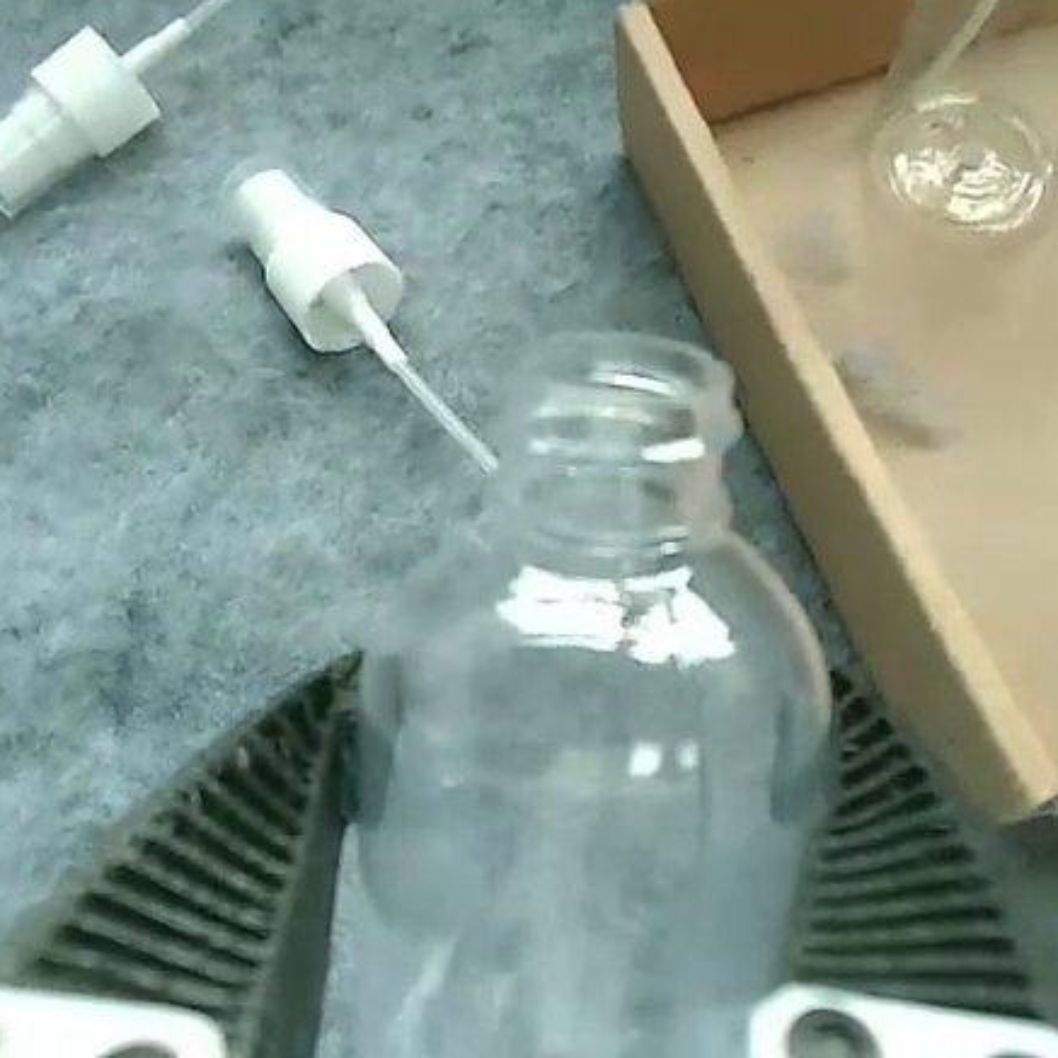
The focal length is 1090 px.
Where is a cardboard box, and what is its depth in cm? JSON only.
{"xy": [1042, 579], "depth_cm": 19.5}
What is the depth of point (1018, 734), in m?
0.143
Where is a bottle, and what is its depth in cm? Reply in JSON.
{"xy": [594, 725], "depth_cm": 9.4}
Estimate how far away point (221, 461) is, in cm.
21.9
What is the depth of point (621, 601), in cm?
9.8
